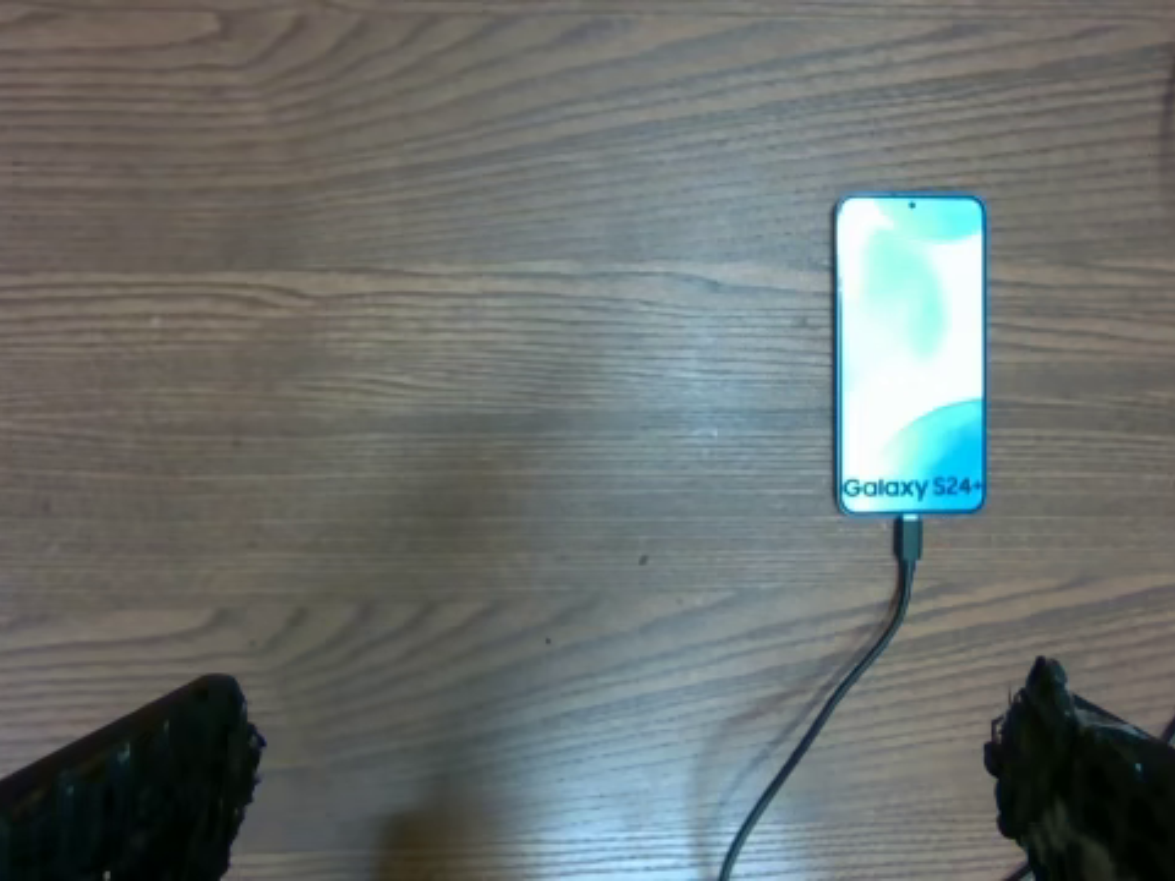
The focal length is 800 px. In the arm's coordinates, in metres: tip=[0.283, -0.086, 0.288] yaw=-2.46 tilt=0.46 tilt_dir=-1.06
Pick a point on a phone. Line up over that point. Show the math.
Phone: pixel (911, 356)
Going straight down, the gripper lands at: (587, 505)
Gap right in the picture ≈ 0.160 m
Gap up in the picture ≈ 0.076 m
Picture right, in the arm's axes = (cos(yaw), sin(yaw)) = (cos(-2.46), sin(-2.46)) = (-0.777, -0.630)
Picture up, in the arm's axes = (-sin(yaw), cos(yaw)) = (0.630, -0.777)
Move = gap right × picture right + gap up × picture up = 0.160 × (-0.777, -0.630) + 0.076 × (0.630, -0.777) = (-0.076, -0.160) m
Goal = tip + move = (0.283, -0.086) + (-0.076, -0.160) = (0.207, -0.246) m
Length of the move = √((-0.076)² + (-0.160)²) = 0.177 m
Lined up before moving (within 0.02 m)? 0.177 ≥ 0.02, so no
